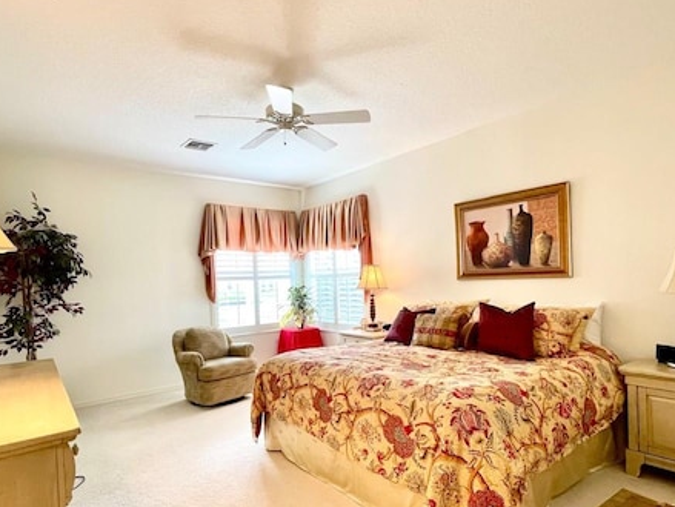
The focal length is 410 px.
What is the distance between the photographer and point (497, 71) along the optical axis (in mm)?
3034

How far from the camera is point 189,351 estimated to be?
461 cm

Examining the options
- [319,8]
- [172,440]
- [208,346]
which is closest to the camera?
[319,8]

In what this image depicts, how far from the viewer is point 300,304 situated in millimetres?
5849

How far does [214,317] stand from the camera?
214 inches

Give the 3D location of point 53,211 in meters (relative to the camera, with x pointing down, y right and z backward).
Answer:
(-0.43, -3.06, -4.44)

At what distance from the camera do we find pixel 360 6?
7.48 ft

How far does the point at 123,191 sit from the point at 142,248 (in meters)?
0.69

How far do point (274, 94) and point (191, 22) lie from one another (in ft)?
1.88

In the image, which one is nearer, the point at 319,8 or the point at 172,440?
the point at 319,8

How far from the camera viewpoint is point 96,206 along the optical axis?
471cm

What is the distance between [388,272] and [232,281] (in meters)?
2.19

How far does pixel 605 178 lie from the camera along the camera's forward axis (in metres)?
3.31

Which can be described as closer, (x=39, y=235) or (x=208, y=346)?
(x=39, y=235)

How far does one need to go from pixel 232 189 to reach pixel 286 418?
3.70m

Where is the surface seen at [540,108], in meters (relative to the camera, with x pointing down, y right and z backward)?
(-1.23, 1.74, -3.68)

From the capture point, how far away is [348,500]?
2.44 m

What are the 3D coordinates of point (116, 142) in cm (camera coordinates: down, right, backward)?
(-107, -218, -413)

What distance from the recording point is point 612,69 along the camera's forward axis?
3.08m

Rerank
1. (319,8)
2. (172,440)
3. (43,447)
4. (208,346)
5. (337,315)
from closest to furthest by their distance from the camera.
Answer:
1. (43,447)
2. (319,8)
3. (172,440)
4. (208,346)
5. (337,315)

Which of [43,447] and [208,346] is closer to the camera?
[43,447]

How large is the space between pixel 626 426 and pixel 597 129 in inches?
88.3

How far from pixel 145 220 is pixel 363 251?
8.85 feet
